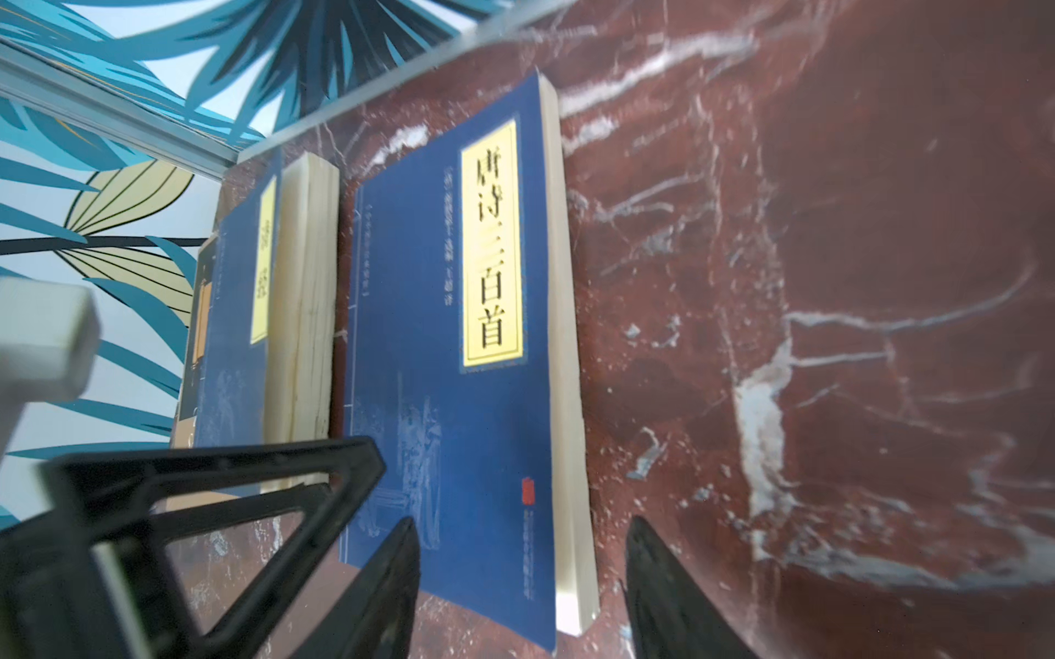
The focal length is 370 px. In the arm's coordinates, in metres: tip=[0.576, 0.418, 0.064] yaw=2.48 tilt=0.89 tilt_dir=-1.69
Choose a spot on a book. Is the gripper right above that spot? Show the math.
Book: pixel (463, 348)
Spot straight below the gripper: (562, 517)
Offset right in the image ≈ -0.044 m
Offset up in the image ≈ 0.055 m
Image right, in the arm's axes = (cos(yaw), sin(yaw)) = (cos(2.48), sin(2.48)) = (-0.789, 0.614)
Image up, in the arm's axes = (-sin(yaw), cos(yaw)) = (-0.614, -0.789)
Move = offset right * image right + offset up * image up = -0.044 * (-0.789, 0.614) + 0.055 * (-0.614, -0.789) = (0.001, -0.070) m
New position = tip + move = (0.576, 0.418) + (0.001, -0.070) = (0.577, 0.348) m
Length of the move = sqrt(0.001^2 + (-0.070)^2) = 0.070 m
Lined up (within 0.02 m)? 0.070 >= 0.02, so no
